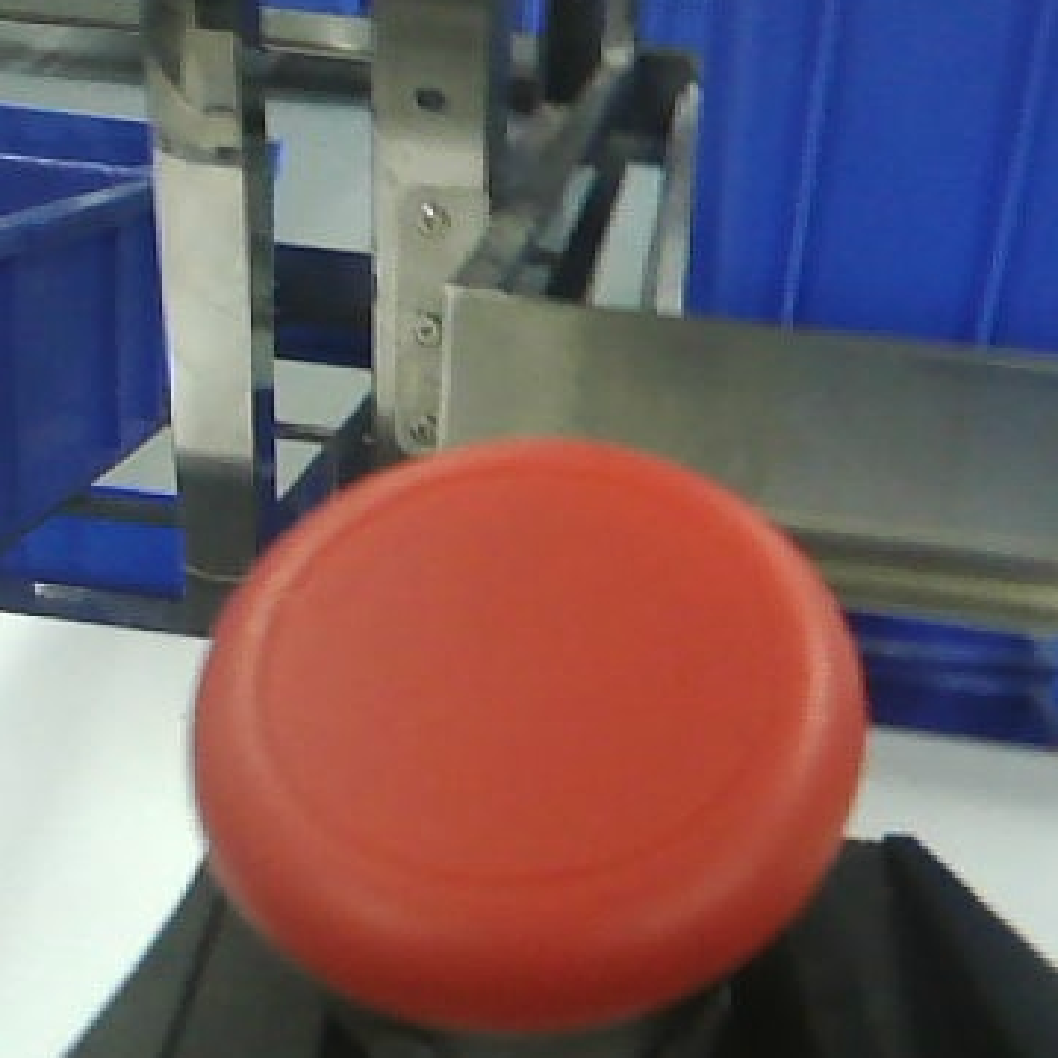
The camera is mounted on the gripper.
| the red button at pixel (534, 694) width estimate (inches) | 1.4 |
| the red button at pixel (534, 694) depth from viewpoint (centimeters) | 7.9 |
